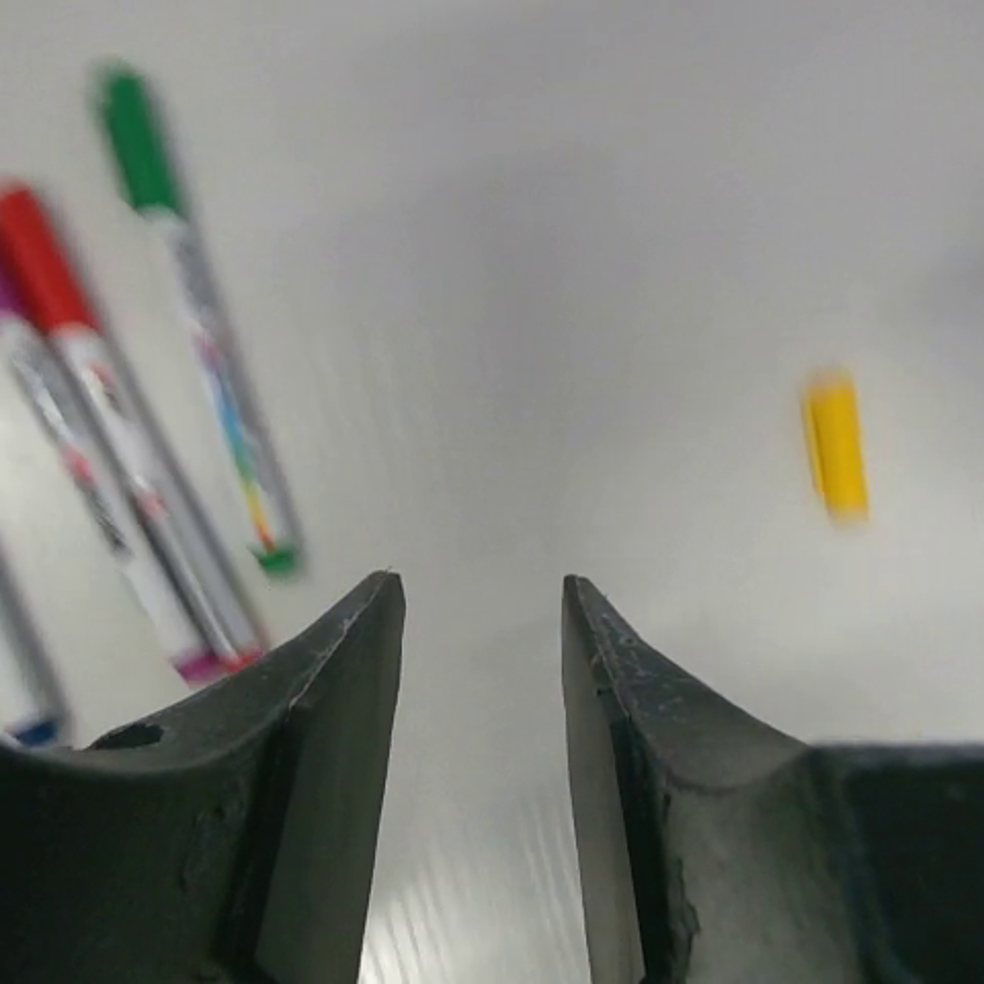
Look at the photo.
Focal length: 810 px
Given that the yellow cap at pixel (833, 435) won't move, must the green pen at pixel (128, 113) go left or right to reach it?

Right.

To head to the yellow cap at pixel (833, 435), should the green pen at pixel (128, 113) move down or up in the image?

Down.

